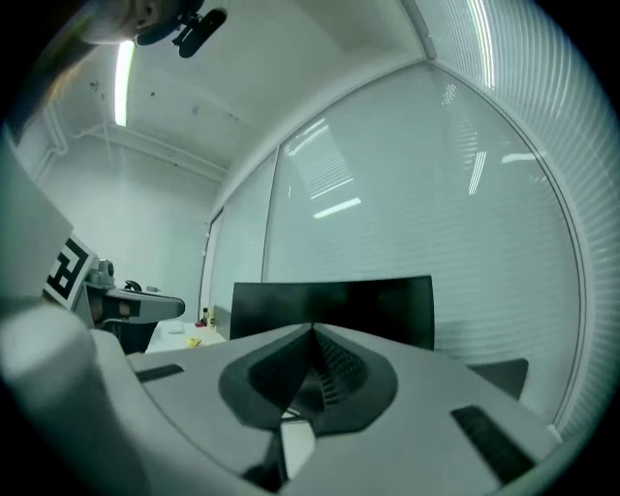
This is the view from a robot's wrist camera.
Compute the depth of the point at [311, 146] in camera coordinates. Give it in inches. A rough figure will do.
Roughly 31 inches from the viewpoint.

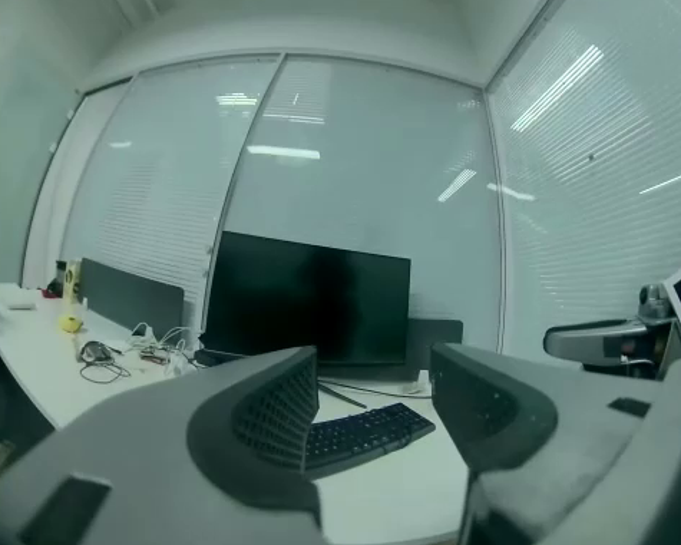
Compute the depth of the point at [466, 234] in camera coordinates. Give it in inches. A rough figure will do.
Roughly 33 inches from the viewpoint.

